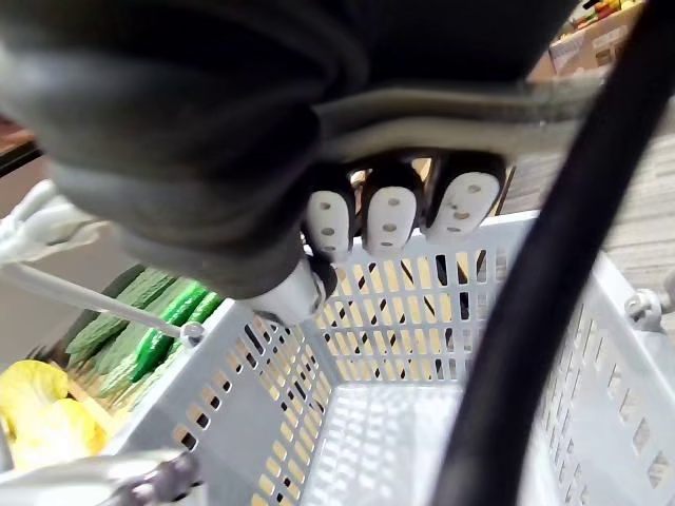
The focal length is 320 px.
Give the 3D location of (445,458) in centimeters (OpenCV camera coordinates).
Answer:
(1.7, 2.9, 4.8)

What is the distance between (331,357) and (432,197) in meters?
0.296

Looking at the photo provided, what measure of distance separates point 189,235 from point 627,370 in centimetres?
18.0

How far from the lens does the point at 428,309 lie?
293mm

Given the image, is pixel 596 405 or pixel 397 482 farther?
pixel 397 482

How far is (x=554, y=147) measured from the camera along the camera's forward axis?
2.93 inches

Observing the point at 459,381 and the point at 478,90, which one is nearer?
the point at 478,90

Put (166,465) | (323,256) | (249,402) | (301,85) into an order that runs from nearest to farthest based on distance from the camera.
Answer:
1. (301,85)
2. (323,256)
3. (166,465)
4. (249,402)

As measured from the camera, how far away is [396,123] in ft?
0.240

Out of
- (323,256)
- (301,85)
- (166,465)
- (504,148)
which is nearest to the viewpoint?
(301,85)

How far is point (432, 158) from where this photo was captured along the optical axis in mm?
84

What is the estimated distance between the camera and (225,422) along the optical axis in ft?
0.756

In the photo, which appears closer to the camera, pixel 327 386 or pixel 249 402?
pixel 249 402

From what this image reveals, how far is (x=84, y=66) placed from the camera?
0.042 metres

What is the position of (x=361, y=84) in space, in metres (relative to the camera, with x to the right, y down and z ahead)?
(0.006, -0.037, 0.065)

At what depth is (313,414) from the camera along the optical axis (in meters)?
0.336

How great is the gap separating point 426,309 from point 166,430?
0.218m

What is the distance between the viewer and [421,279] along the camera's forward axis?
27.5 centimetres

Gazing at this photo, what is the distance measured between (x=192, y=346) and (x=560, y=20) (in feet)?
0.761

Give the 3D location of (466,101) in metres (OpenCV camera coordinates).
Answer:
(0.029, -0.034, 0.067)

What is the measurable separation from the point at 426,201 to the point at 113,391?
0.697 m

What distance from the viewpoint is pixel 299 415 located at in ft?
1.032
